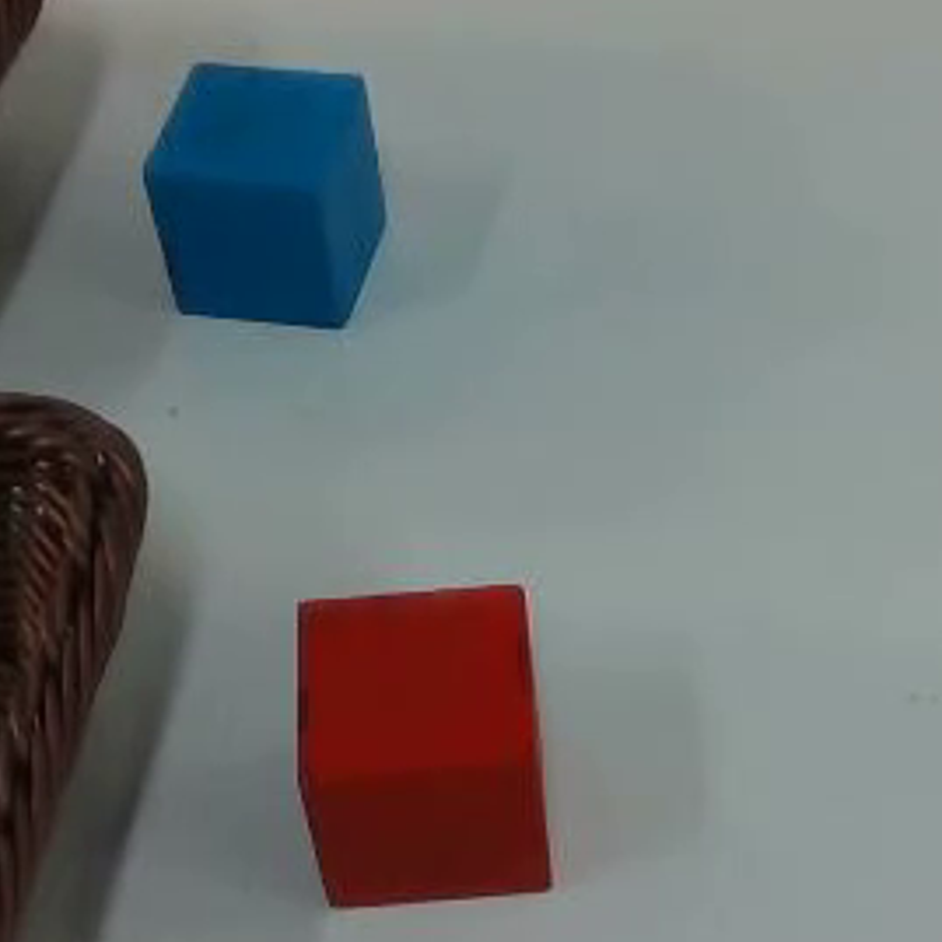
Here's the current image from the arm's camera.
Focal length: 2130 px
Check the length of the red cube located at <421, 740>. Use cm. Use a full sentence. The span of the red cube located at <421, 740> along its longest direction is 6.8 centimetres.
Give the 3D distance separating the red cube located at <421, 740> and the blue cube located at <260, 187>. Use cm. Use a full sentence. The actual distance between the red cube located at <421, 740> and the blue cube located at <260, 187> is close to 19.2 centimetres.
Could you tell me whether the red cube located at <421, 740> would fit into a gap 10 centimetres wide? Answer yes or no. yes
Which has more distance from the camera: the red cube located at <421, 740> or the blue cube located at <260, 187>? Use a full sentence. Between the blue cube located at <260, 187> and the red cube located at <421, 740>, the object deeper in the scene is the blue cube.
